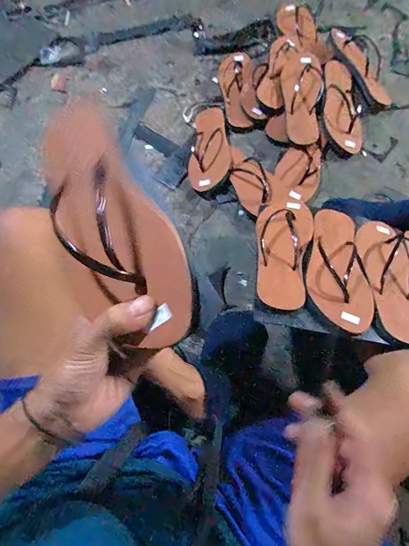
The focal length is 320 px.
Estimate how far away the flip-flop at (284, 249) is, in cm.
53.4
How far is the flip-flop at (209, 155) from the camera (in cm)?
76.1
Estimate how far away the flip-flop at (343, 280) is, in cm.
51.8
